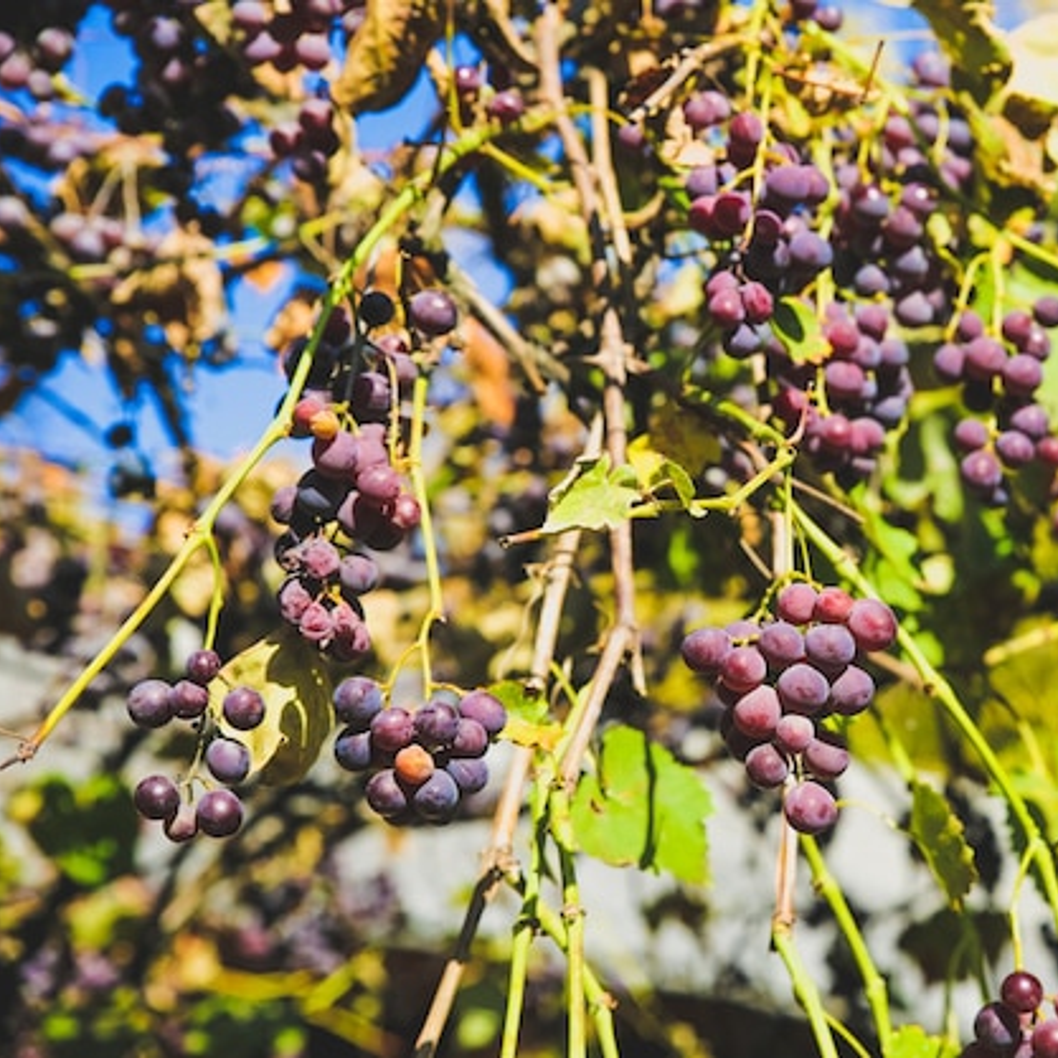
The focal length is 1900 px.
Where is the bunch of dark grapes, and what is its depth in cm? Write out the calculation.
Location: (351, 470)
Endpoints: (315, 643), (386, 295)
Apparent span = sqrt((386 - 315)^2 + (643 - 295)^2) = 355 px
Actual span ≈ 10.7 cm
Distance from the camera = focal length * actual span / apparent span = 1900 * 10.7 / 355 = 57.3 cm
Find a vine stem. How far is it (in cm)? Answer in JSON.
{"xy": [978, 747], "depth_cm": 63.2}
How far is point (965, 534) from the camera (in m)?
0.806
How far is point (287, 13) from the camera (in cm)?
70.5
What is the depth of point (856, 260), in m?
0.705
